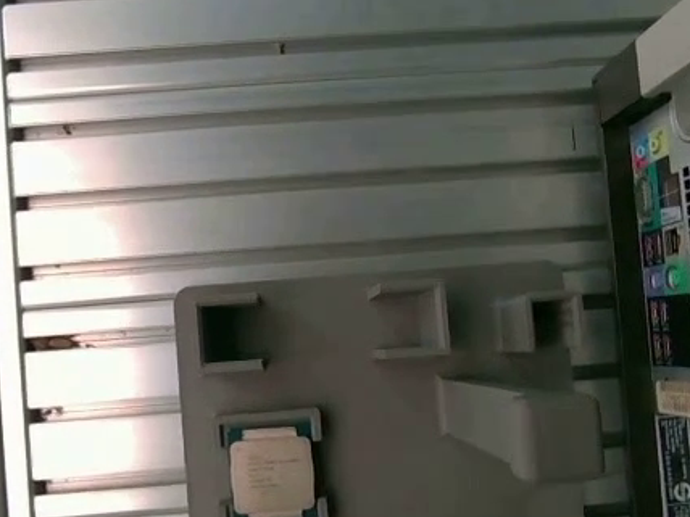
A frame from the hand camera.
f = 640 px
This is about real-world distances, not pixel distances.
d(the point at 637,269, the point at 594,448) = 17.1 centimeters
Euclidean the point at 336,200–the cpu at 274,471 = 15.2 centimeters
camera depth of the point at 231,268 = 35.5 centimeters
camera range to the cpu at 274,471 = 32.2 centimeters
